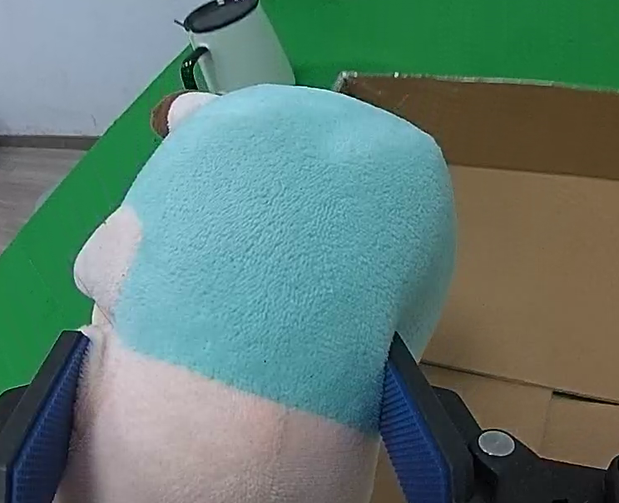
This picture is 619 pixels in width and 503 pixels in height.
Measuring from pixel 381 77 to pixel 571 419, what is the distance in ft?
0.795

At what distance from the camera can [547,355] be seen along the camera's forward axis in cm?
26.0

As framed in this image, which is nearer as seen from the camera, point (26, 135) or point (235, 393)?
point (235, 393)

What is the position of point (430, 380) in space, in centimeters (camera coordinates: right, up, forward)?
(6.7, -7.0, 27.0)

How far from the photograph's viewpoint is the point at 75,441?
3.57 inches

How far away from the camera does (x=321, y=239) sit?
0.343 feet

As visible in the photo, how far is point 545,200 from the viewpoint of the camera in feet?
1.051

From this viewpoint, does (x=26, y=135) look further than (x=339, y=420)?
Yes

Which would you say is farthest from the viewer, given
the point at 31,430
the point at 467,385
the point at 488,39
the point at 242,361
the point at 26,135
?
the point at 26,135

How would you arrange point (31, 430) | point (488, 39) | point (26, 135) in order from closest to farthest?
point (31, 430)
point (488, 39)
point (26, 135)

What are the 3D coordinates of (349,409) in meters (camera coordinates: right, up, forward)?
(0.009, -0.032, 0.102)

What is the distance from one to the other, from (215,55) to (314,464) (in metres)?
0.395

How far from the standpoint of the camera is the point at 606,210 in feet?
0.988

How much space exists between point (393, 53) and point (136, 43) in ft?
3.708

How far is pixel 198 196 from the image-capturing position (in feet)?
0.341

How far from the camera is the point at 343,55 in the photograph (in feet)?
1.706

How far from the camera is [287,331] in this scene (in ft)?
0.326

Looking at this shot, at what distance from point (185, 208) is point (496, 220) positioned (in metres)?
0.268

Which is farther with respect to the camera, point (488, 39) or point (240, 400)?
point (488, 39)

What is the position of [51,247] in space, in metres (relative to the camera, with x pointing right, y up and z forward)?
(-0.243, 0.000, 0.442)

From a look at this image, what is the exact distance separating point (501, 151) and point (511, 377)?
155 millimetres

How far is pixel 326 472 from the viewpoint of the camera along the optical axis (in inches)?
3.83

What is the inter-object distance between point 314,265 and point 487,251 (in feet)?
0.780
